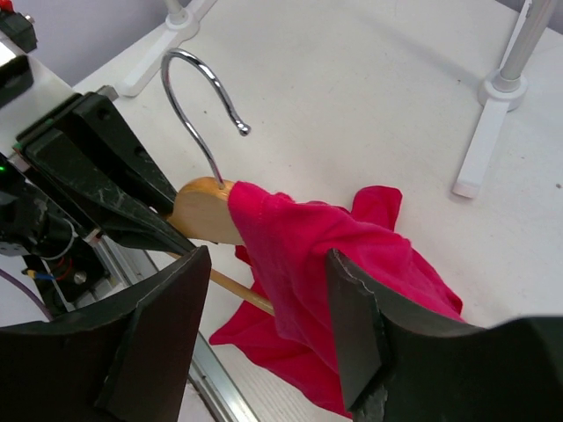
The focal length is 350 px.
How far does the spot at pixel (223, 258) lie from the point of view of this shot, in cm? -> 48.4 centimeters, roughly.
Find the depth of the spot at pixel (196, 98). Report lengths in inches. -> Approximately 23.7 inches.
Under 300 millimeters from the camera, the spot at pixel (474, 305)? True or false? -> False
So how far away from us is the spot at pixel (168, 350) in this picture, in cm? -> I'd estimate 9.5 centimeters.
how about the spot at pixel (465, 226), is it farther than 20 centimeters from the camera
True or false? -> True
